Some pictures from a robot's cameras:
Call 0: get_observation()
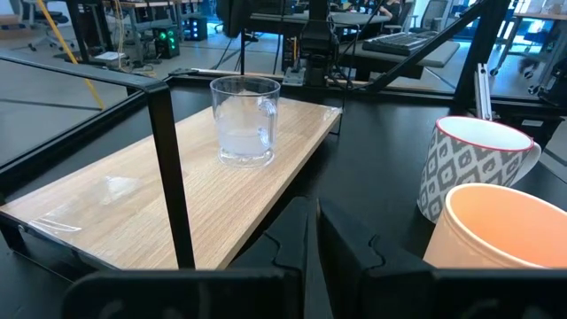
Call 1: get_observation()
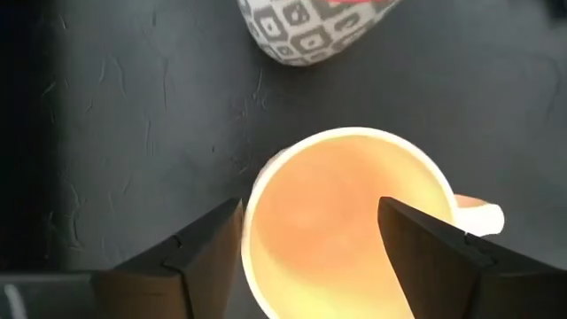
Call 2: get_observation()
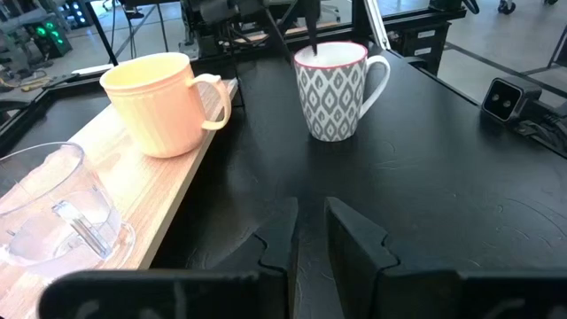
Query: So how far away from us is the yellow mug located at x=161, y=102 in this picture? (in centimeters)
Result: Approximately 26.5 centimeters
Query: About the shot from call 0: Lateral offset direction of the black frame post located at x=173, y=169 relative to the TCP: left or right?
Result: Left
